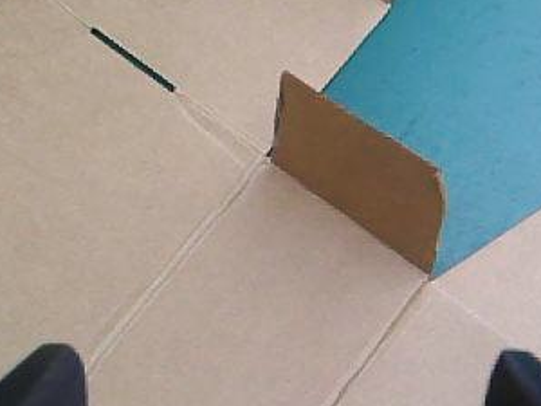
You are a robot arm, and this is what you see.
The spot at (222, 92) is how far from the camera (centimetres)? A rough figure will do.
About 45 cm
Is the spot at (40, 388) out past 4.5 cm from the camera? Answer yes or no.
Yes
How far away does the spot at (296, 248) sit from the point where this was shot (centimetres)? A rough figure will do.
About 42 cm
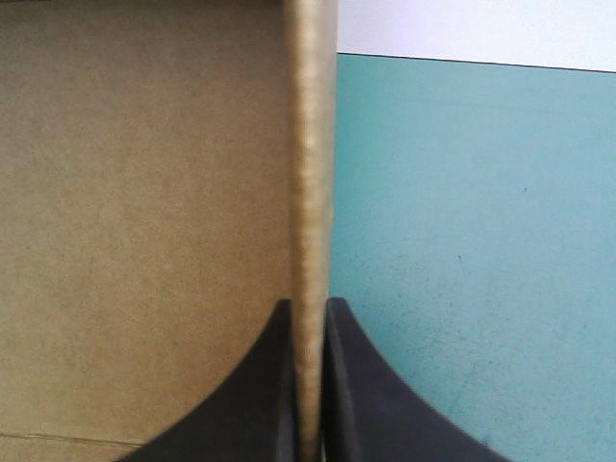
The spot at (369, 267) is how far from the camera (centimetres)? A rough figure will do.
About 44 cm
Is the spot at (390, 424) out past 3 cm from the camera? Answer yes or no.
Yes
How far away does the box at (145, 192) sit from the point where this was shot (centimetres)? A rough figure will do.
About 17 cm
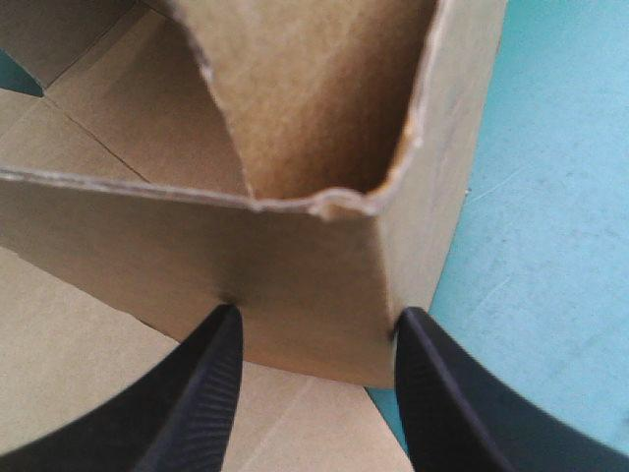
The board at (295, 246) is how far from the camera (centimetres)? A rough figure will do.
About 8 cm
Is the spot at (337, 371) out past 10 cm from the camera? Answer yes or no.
Yes
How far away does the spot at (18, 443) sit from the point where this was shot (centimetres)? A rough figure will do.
About 25 cm
